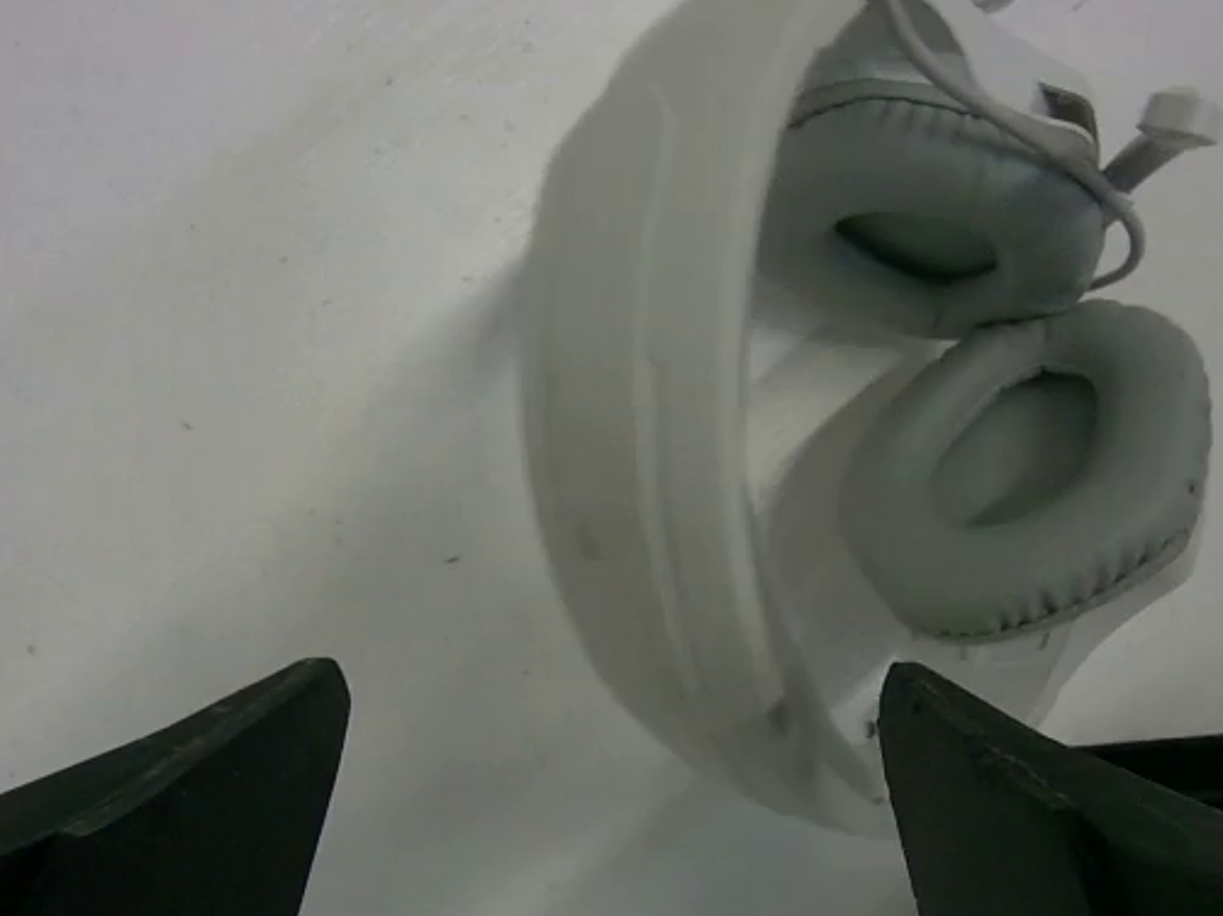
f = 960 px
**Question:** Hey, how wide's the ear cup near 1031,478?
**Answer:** 9.6cm.

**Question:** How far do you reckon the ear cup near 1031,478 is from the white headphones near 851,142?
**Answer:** 10.1cm.

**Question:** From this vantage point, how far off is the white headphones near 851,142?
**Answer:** 21.2cm.

